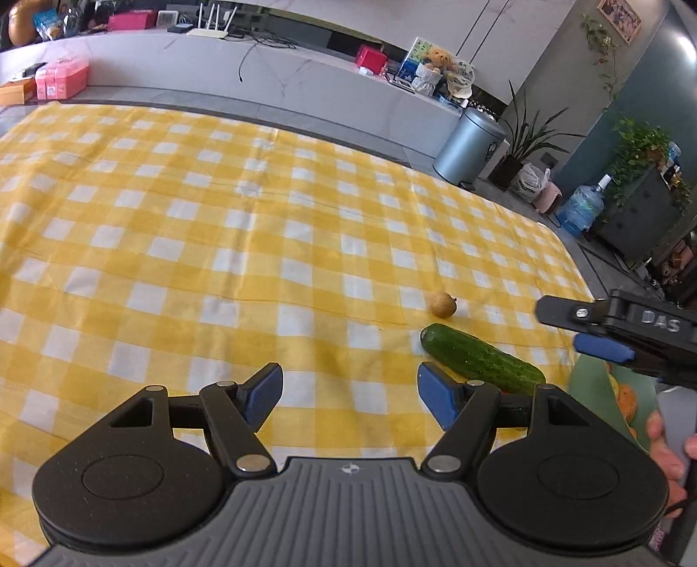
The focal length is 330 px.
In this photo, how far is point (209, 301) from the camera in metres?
0.245

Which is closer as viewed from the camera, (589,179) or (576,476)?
(576,476)

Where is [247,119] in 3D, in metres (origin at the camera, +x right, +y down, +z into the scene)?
(-0.459, -0.762, 1.260)

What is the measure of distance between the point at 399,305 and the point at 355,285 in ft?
0.162

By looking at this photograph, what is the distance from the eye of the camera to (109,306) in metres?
0.203

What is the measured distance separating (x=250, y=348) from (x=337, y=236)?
16.7 cm

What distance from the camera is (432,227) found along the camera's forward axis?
0.439m

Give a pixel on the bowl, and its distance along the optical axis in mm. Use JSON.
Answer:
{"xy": [588, 384], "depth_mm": 297}

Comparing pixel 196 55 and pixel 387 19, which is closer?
pixel 196 55

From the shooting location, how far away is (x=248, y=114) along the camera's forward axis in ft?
4.232

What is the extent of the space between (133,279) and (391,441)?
0.245m

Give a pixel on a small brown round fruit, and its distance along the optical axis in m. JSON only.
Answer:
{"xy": [443, 304], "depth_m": 0.324}

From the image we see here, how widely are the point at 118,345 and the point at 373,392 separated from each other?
0.202 m

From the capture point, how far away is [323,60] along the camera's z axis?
4.276ft

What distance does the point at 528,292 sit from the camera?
1.462 ft

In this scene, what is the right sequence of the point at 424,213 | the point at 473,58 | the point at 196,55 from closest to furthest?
1. the point at 424,213
2. the point at 196,55
3. the point at 473,58

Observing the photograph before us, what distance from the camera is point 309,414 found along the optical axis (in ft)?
0.722

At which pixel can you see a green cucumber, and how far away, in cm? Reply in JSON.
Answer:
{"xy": [482, 360], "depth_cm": 27.6}

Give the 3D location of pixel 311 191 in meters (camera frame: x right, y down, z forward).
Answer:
(-0.047, -0.122, 0.385)

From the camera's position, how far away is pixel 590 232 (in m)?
2.221
